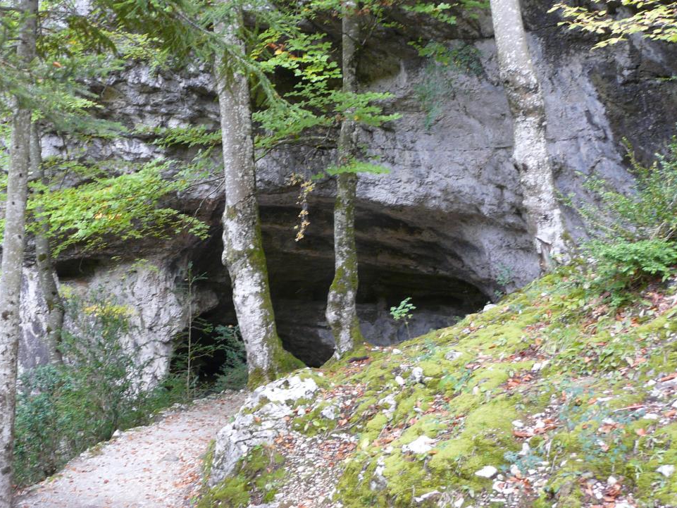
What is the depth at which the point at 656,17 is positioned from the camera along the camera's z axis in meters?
6.43

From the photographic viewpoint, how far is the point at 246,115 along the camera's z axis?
738 cm

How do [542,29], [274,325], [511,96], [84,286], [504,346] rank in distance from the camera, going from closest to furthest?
[504,346], [511,96], [274,325], [542,29], [84,286]

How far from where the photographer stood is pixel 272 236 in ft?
41.8

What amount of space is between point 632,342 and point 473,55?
6.81m

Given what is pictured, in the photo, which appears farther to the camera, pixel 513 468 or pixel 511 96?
pixel 511 96

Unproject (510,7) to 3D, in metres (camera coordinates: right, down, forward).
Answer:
(1.89, -2.72, 6.13)

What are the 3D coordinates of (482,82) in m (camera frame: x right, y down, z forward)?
(2.45, -2.93, 9.46)

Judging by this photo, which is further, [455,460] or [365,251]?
[365,251]

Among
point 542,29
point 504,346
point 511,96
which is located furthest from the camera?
point 542,29

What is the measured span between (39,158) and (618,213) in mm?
8988

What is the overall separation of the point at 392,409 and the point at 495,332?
127 centimetres

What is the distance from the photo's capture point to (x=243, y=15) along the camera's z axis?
8453 millimetres

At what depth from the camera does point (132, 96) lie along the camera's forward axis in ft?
32.0

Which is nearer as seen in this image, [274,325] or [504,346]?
[504,346]

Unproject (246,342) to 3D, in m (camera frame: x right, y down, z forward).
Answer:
(-1.22, 1.17, 7.18)

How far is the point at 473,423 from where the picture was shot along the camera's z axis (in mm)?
3566

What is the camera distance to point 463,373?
4481 millimetres

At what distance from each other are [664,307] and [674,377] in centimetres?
83

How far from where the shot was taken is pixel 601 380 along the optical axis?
11.7 ft

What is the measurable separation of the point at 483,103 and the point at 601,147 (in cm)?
202

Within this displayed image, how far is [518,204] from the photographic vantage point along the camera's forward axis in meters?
9.83

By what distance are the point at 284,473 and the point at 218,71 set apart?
4670 mm
